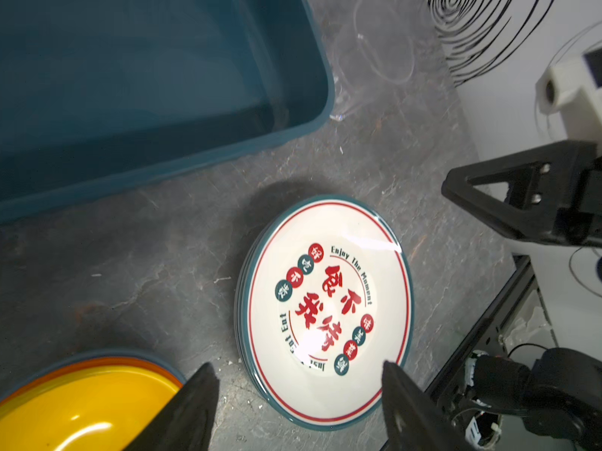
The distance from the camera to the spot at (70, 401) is 126mm.
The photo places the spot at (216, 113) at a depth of 244mm.
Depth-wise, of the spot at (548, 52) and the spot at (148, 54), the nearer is the spot at (148, 54).
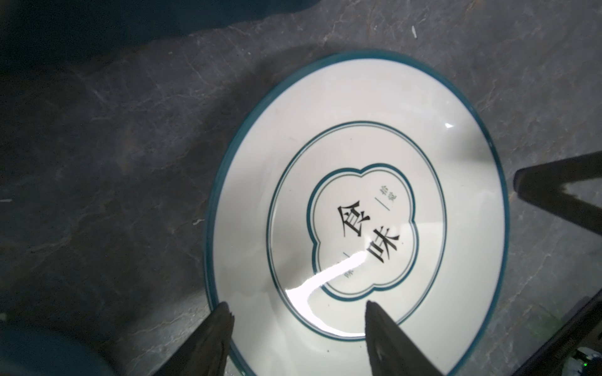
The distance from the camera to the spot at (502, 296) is 205mm.
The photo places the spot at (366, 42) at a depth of 157mm.
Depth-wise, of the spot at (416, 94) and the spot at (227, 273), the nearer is the spot at (227, 273).
